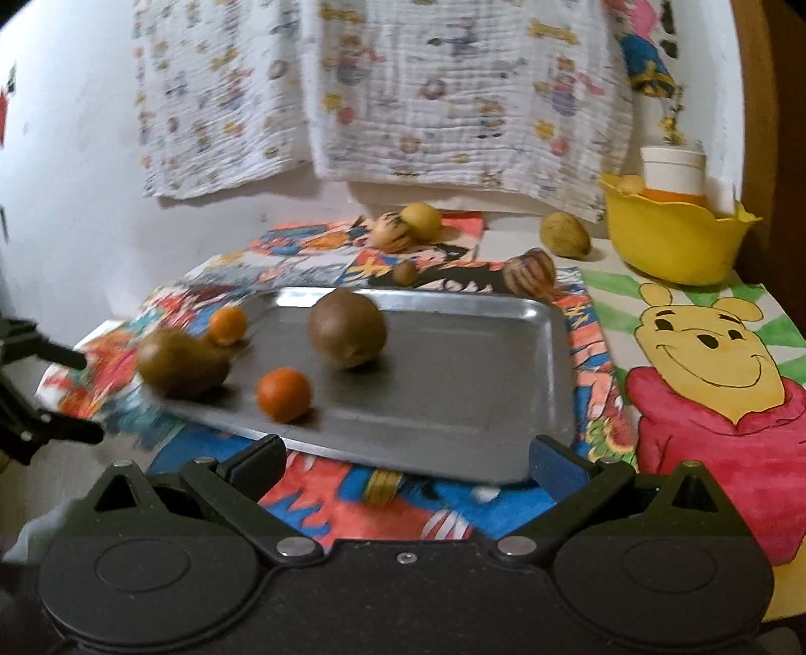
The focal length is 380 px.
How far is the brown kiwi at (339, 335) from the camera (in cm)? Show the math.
Actual size: about 5.0 cm
Endpoints: (321, 354), (373, 302)
Size in pixels = sqrt((373 - 321)^2 + (354 - 302)^2) = 74 px
Distance from the camera = focal length * actual size / size in pixels = 380 * 5.0 / 74 = 25.7 cm
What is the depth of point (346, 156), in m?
0.491
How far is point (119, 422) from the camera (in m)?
0.221
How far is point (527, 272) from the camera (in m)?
0.313
